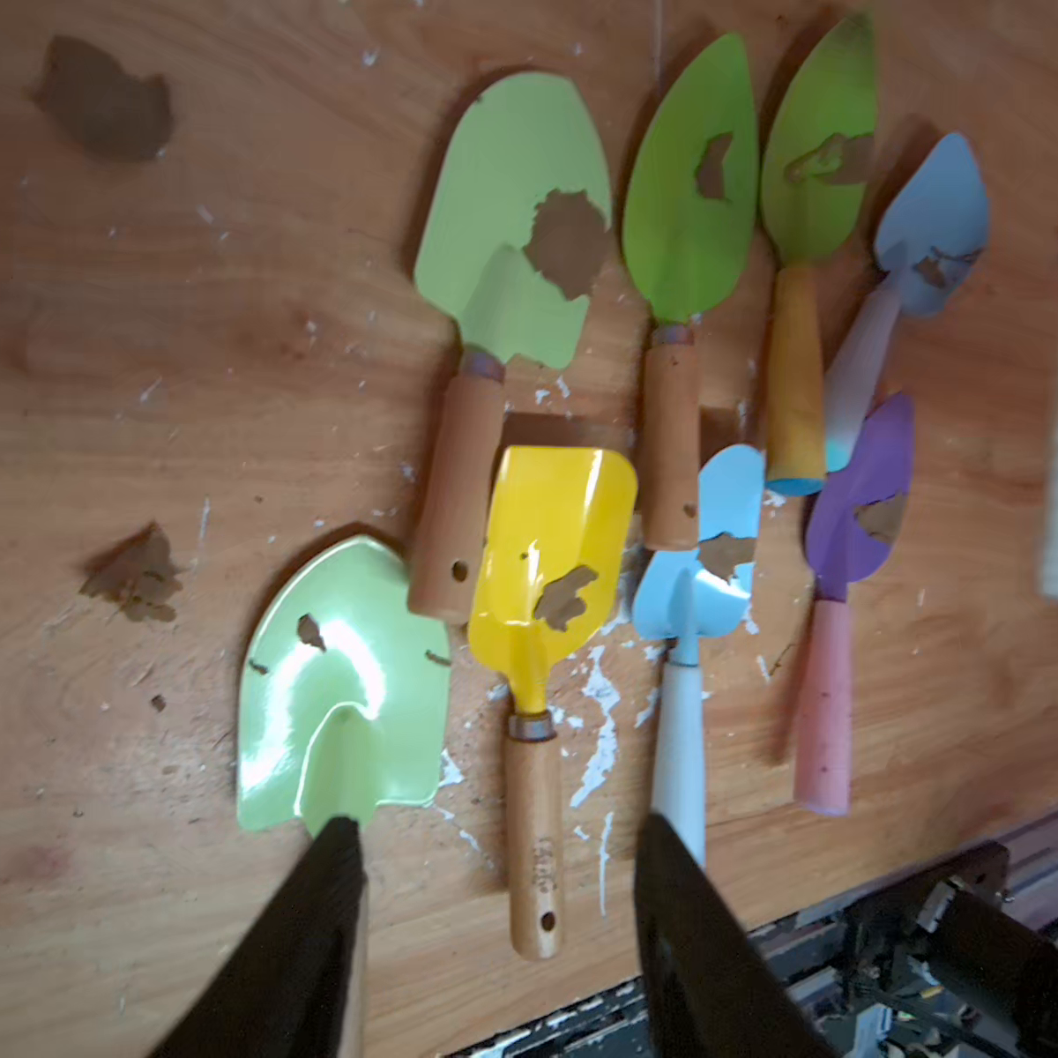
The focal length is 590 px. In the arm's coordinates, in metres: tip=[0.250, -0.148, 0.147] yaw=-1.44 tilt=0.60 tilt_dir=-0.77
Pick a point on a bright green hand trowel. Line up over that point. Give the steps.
Bright green hand trowel: pixel (346, 666)
Where the gripper would land: (317, 630)
Offset right in the image ~ 0.010 m
Offset up in the image ~ -0.014 m
Image right, in the arm's axes = (cos(yaw), sin(yaw)) = (cos(-1.44), sin(-1.44)) = (0.130, -0.991)
Image up, in the arm's axes = (-sin(yaw), cos(yaw)) = (0.991, 0.130)
Move = offset right * image right + offset up * image up = 0.010 * (0.130, -0.991) + (-0.014) * (0.991, 0.130) = (-0.013, -0.012) m
New position = tip + move = (0.250, -0.148) + (-0.013, -0.012) = (0.237, -0.160) m
Distance to move = sqrt((-0.013)**2 + (-0.012)**2) = 0.018 m
Lined up to begin with (within 0.02 m)? 0.018 < 0.02, so yes
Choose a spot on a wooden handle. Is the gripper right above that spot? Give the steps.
Wooden handle: pixel (669, 361)
Where the gripper would land: (317, 630)
Offset right in the image ~ 0.142 m
Offset up in the image ~ 0.091 m
Image right, in the arm's axes = (cos(yaw), sin(yaw)) = (cos(-1.44), sin(-1.44)) = (0.130, -0.991)
Image up, in the arm's axes = (-sin(yaw), cos(yaw)) = (0.991, 0.130)
Move = offset right * image right + offset up * image up = 0.142 * (0.130, -0.991) + 0.091 * (0.991, 0.130) = (0.109, -0.129) m
New position = tip + move = (0.250, -0.148) + (0.109, -0.129) = (0.359, -0.277) m
Distance to move = sqrt(0.109**2 + (-0.129)**2) = 0.169 m
Lined up (within 0.02 m)? 0.169 >= 0.02, so no
